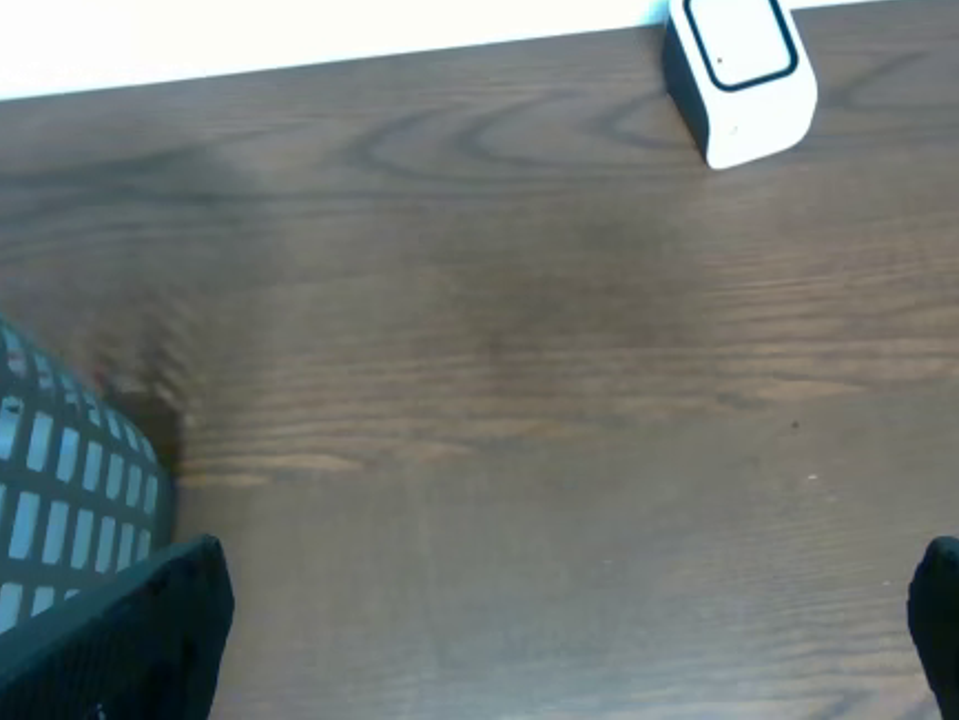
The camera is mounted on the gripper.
Please estimate the fingertips' distance from the basket @ column 12, row 488. (Unit: mm) Just the number.
297
